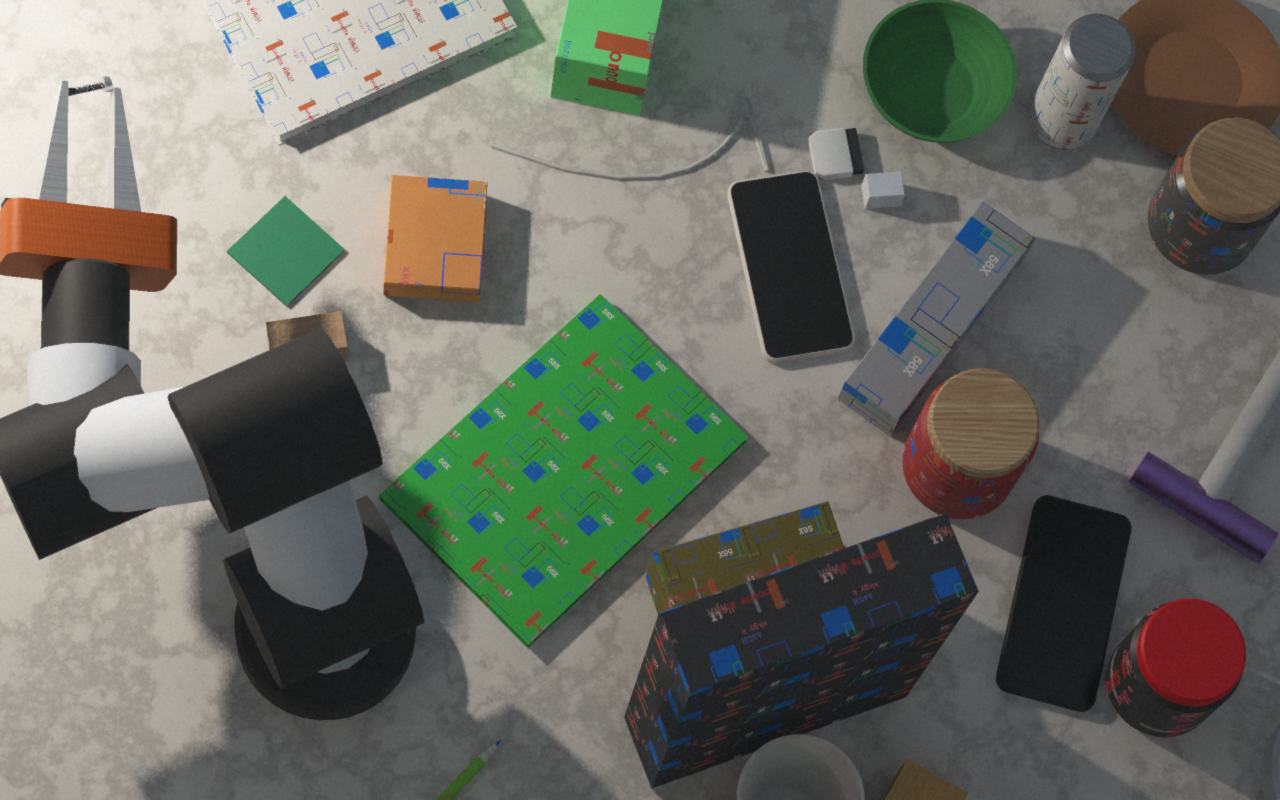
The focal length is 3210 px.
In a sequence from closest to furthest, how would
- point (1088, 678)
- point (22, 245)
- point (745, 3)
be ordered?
point (22, 245)
point (1088, 678)
point (745, 3)

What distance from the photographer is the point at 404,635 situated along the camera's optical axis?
222.5cm

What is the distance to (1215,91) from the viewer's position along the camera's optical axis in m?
2.440

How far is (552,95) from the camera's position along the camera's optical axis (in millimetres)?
2395

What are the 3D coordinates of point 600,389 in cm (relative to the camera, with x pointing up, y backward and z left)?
(0.8, -231.9, 2.9)

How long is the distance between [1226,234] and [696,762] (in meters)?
0.543

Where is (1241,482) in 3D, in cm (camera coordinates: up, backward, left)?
(-6.0, -234.6, -44.0)

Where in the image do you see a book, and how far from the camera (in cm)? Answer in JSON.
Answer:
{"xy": [563, 469], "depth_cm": 229.7}

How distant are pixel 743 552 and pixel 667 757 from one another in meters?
0.165

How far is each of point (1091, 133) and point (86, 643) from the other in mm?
829

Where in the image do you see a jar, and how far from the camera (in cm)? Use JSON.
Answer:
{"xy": [1217, 197], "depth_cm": 229.0}

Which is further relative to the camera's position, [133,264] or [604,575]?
[604,575]

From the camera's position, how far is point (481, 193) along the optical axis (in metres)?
2.342

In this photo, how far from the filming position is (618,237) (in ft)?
7.770

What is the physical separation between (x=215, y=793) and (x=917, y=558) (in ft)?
1.774

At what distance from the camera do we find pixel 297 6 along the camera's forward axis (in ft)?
7.832

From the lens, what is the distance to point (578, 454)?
2302mm

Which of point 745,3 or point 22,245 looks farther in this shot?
point 745,3

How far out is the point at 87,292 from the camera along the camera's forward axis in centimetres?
211.6
